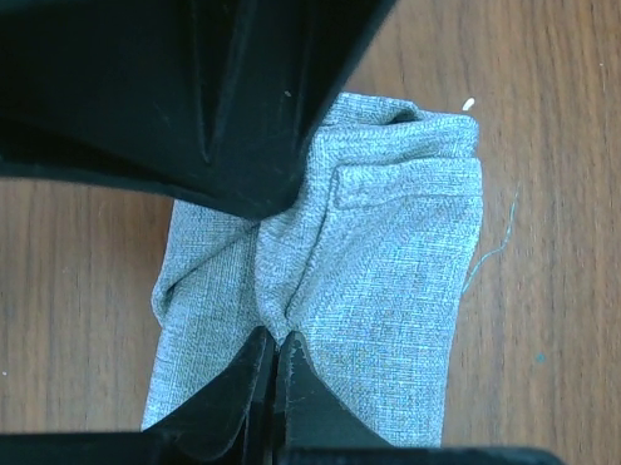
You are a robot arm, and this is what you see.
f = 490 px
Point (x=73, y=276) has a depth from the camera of 16.2 cm.
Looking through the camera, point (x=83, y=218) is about 16.5 cm away.
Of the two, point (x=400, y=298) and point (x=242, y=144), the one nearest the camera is point (x=242, y=144).
